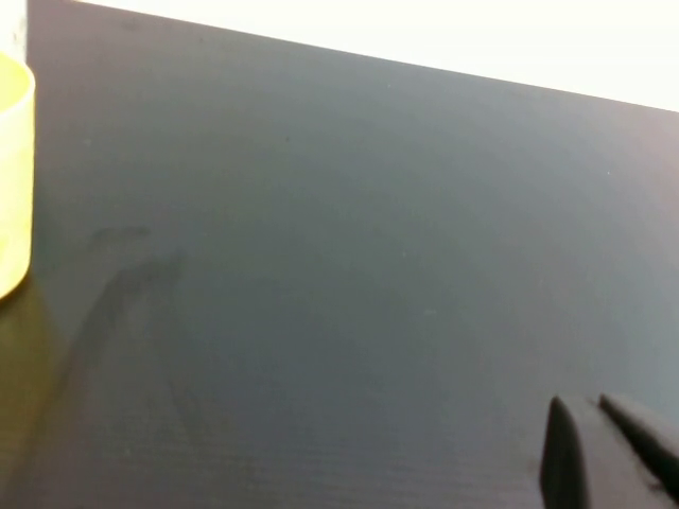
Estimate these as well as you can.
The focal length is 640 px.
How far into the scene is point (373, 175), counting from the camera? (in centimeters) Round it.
40 cm
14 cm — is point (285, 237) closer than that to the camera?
no
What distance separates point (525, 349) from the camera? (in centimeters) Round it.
31 cm
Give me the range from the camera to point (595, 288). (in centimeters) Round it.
36 cm
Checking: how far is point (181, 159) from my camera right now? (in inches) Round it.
14 in
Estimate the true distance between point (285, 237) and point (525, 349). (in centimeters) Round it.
13 cm
